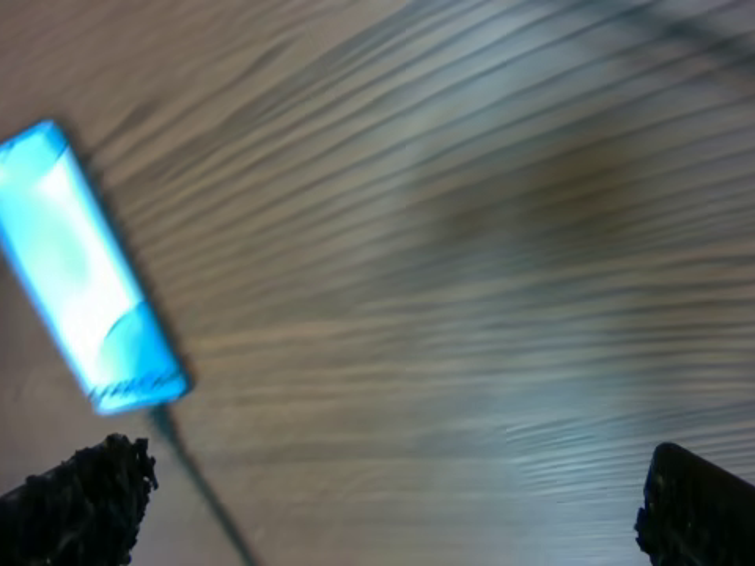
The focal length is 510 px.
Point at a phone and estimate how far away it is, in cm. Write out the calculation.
Pixel: (73, 269)
Endpoints: (5, 142), (149, 406)
Apparent size = sqrt((149 - 5)^2 + (406 - 142)^2) = 301 px
Physical size: about 15.7 cm
Depth = focal length * physical size / apparent size = 510 * 15.7 / 301 = 26.6 cm
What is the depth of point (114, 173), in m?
0.255
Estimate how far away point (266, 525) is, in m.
0.310
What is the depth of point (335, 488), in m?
0.284
